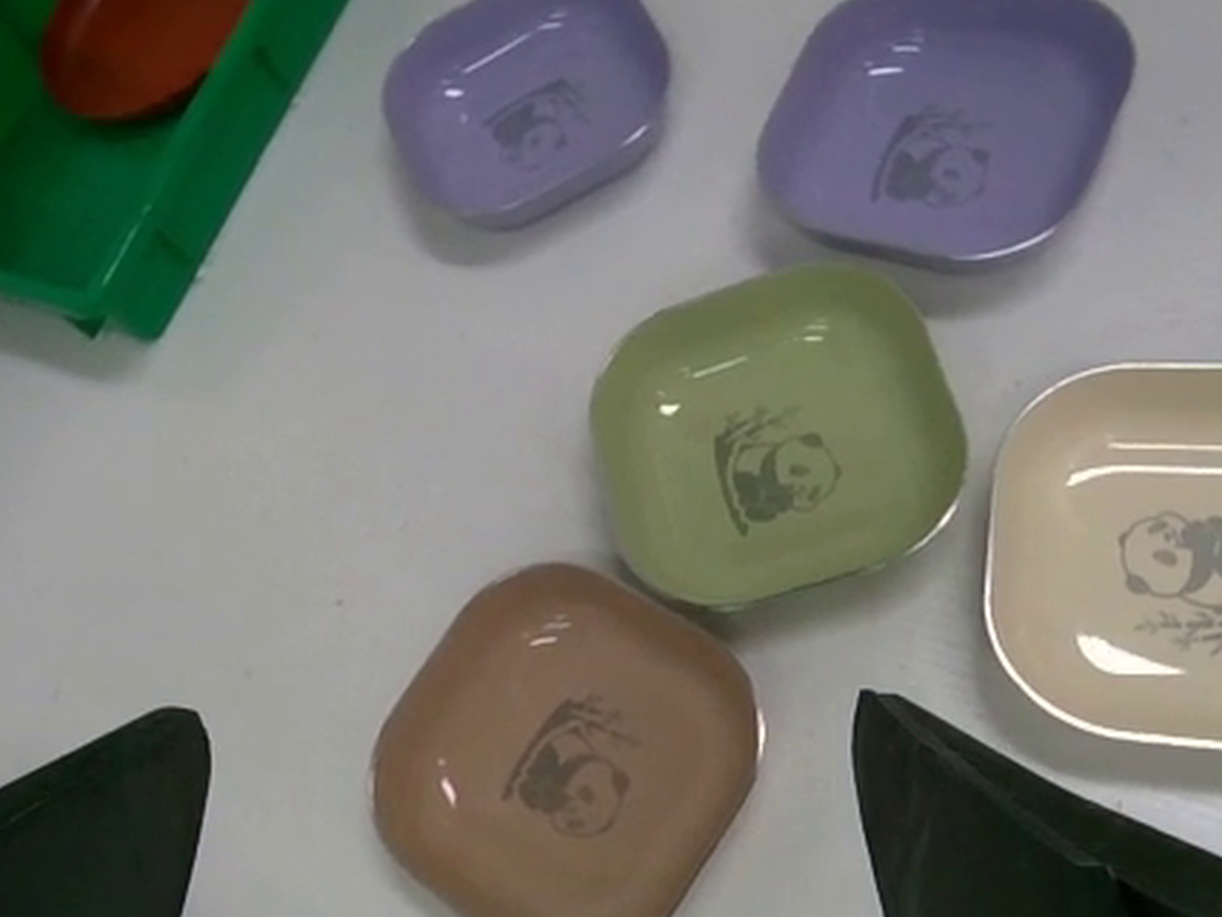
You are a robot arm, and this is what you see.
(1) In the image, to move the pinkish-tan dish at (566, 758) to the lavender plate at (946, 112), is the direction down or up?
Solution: up
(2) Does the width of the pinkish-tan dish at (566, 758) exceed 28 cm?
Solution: no
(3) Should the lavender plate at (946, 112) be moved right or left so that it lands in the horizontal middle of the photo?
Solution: left
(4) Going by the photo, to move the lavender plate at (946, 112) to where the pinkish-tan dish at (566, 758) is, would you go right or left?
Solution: left
